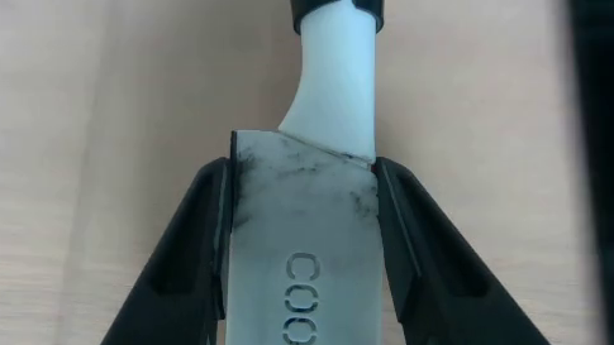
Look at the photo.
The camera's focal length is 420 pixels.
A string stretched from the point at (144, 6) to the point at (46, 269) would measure 13.0 cm.
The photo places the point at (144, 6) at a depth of 19.8 cm.
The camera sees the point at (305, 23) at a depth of 13.9 cm.
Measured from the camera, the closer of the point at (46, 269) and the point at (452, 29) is the point at (46, 269).
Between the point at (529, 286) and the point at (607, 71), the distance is 10.7 cm.
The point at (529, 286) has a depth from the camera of 17.0 cm.
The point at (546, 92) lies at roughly 19.5 cm from the camera.
